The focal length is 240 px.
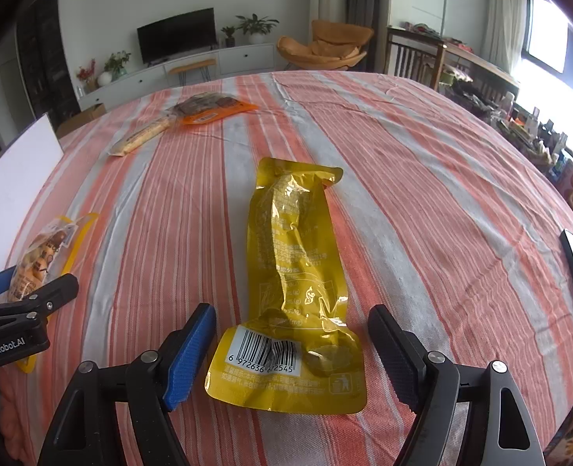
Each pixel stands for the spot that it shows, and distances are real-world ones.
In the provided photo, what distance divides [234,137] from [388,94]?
1.059 feet

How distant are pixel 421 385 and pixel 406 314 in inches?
2.61

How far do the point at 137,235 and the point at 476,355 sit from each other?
0.812 ft

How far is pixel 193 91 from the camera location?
40.1 cm

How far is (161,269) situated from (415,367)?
0.149m

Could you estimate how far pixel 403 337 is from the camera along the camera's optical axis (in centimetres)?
8.1

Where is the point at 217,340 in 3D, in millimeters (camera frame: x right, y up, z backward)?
(-36, -55, -113)

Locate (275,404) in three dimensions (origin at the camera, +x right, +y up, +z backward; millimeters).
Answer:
(-4, -67, -78)

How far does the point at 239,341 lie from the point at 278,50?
6.723 feet

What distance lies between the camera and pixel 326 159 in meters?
0.216

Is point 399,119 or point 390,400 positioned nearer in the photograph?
point 390,400

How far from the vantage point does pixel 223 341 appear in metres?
0.094

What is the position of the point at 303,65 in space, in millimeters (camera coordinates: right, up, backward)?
(122, 1237, -1475)

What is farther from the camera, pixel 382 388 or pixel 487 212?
pixel 487 212

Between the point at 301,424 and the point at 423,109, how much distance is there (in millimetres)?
464

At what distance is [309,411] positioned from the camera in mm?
77

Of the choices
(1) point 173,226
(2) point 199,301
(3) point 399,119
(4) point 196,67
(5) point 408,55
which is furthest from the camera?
(4) point 196,67

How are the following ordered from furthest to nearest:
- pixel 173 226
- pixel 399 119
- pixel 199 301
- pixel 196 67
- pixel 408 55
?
pixel 196 67 > pixel 408 55 > pixel 399 119 > pixel 173 226 > pixel 199 301

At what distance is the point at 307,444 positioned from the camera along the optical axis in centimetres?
7.9

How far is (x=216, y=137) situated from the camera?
0.254 m

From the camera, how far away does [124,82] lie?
6.029 feet

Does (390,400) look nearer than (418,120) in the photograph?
Yes

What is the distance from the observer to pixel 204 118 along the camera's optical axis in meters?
0.285
